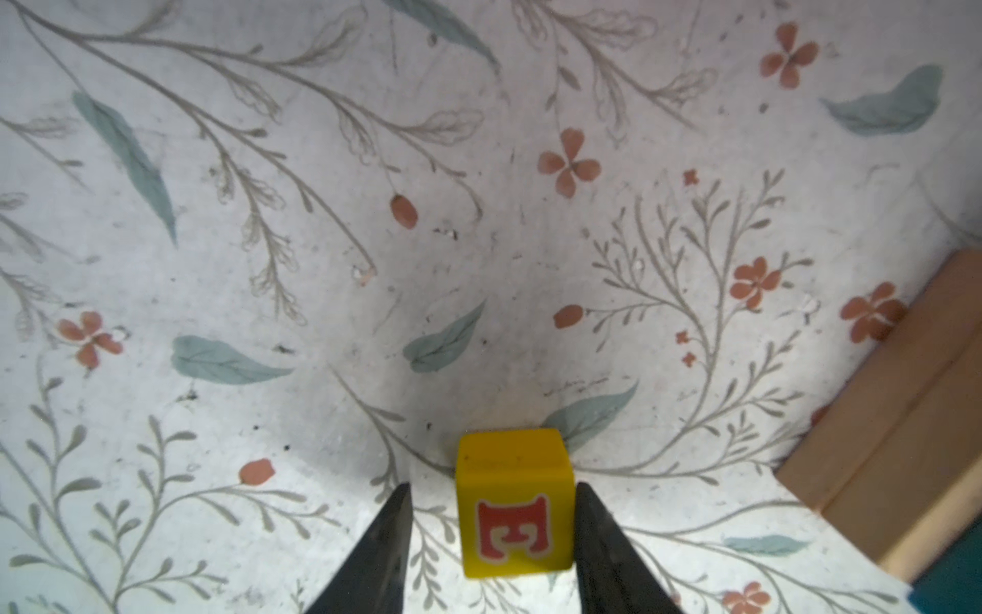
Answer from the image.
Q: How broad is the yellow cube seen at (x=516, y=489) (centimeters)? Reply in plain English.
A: Around 2.8 centimetres across.
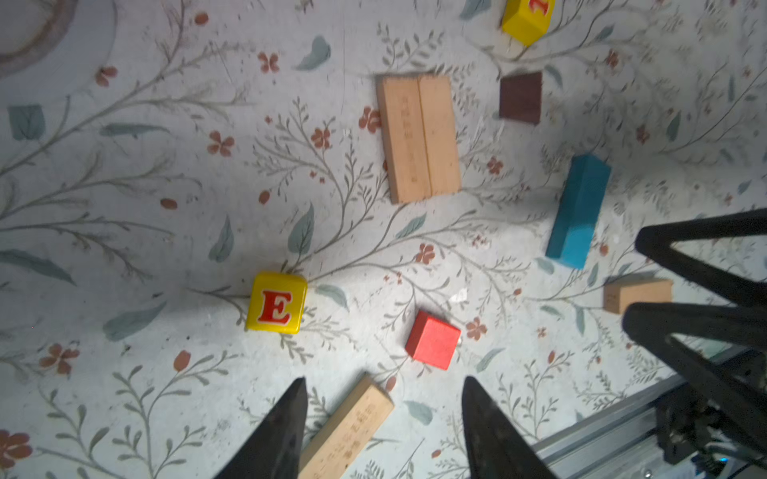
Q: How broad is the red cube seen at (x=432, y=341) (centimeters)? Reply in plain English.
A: Around 3.3 centimetres across.
